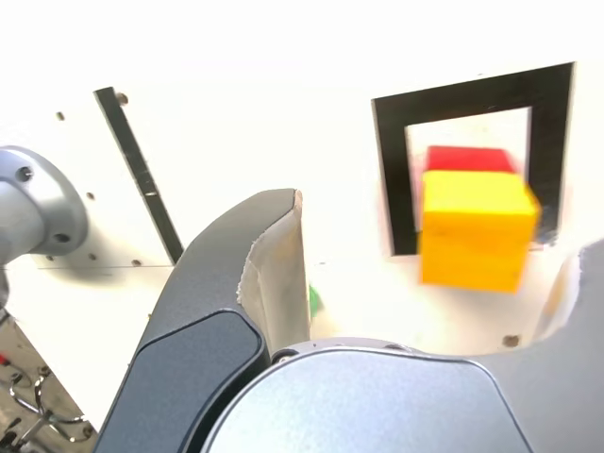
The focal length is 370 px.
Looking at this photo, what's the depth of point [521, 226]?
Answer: 139 mm.
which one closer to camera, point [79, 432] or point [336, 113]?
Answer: Point [336, 113].
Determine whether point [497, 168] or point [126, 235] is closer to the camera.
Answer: Point [497, 168].
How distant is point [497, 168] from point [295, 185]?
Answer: 122 mm.
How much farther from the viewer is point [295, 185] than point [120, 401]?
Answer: 190 mm.
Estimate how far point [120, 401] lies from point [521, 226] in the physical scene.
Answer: 141 mm.
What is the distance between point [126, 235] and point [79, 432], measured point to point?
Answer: 2728 mm.
